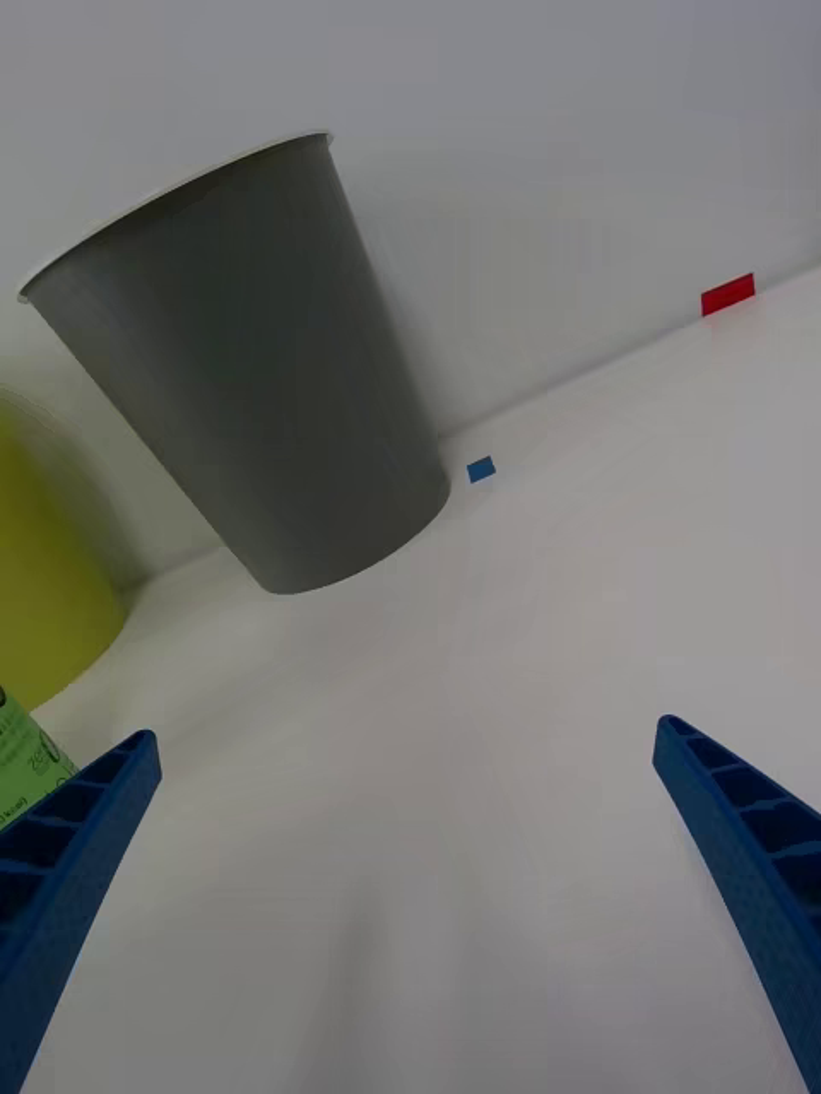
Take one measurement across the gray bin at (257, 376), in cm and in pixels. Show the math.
True size: about 23.1 cm
Edge pixels: (162, 193), (346, 579)
Size in pixels = sqrt((346 - 162)^2 + (579 - 193)^2) = 428 px
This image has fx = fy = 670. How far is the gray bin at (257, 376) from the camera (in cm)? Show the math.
Distance from the camera = focal length * true size / size in pixels = 670 * 23.1 / 428 = 36.2 cm
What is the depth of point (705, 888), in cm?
16.6
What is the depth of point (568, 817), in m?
0.202
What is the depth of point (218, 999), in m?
0.201
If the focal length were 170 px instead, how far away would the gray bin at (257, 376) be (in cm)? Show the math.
Distance from the camera = focal length * true size / size in pixels = 170 * 23.1 / 428 = 9.2 cm
